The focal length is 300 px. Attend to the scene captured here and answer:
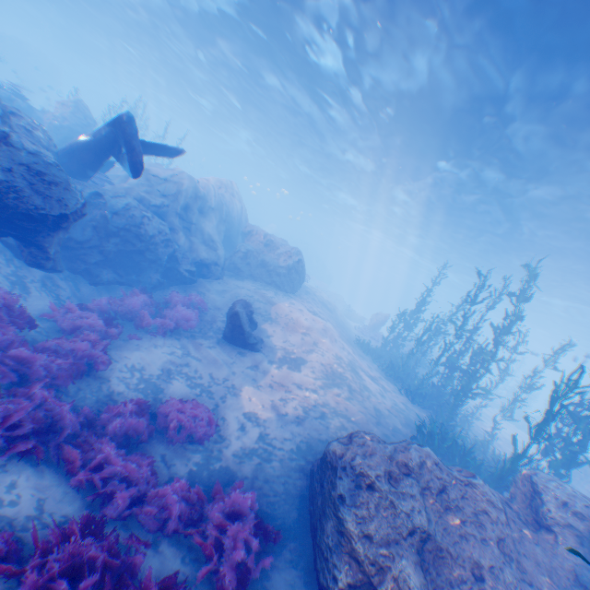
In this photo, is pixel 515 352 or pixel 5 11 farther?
pixel 5 11

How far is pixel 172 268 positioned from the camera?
14234 millimetres

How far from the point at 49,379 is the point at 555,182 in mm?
21183

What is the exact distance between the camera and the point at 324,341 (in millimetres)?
13531

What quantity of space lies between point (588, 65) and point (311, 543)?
15144 mm

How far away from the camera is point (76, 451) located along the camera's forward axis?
5250 millimetres

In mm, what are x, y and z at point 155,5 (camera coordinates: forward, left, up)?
(19688, 9321, 19349)

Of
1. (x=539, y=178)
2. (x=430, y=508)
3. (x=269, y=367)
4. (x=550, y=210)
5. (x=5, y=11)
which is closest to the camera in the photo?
(x=430, y=508)

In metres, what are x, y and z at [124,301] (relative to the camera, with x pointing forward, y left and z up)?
(11.19, 6.45, -0.26)

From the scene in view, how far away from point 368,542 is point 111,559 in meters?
3.91

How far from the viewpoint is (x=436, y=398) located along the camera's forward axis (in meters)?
13.9

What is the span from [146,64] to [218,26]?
20.1 m

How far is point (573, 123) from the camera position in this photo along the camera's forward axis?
11094mm

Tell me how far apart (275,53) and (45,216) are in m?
16.6

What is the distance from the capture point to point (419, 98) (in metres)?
14.3

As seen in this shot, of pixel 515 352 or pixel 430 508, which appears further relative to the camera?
pixel 515 352

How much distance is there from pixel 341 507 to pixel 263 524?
5.37ft

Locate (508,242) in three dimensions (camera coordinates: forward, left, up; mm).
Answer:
(23672, -17125, 4180)

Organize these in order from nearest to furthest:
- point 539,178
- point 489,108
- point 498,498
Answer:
point 498,498 → point 489,108 → point 539,178

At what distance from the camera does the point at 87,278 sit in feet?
37.5

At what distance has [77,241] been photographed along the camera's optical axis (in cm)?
1070

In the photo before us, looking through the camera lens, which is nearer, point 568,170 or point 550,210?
point 568,170

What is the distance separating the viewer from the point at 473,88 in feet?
39.7
